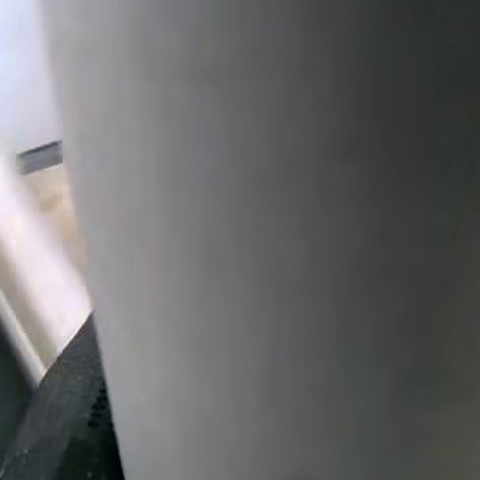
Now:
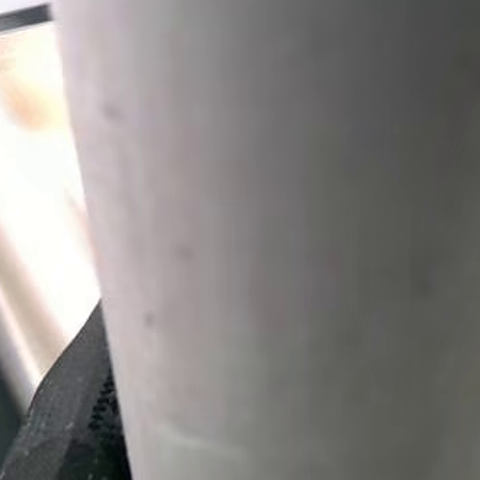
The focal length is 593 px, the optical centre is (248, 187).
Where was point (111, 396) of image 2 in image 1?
on the gripper
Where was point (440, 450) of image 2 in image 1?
out of view
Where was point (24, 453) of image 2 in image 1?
on the gripper
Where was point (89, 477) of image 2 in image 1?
on the gripper
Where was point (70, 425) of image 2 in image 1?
on the gripper
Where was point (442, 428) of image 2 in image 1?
out of view
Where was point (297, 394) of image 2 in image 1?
out of view
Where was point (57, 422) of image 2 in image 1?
on the gripper
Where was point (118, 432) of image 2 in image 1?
on the gripper
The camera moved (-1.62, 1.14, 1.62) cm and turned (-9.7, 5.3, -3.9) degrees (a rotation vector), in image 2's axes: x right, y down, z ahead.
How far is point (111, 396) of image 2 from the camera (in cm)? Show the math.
In image 1: it moves with the camera, so can't triangulate
Estimated depth ≈ 7.4 cm
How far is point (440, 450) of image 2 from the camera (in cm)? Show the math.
In image 1: out of view, so can't triangulate
Estimated depth ≈ 7.0 cm
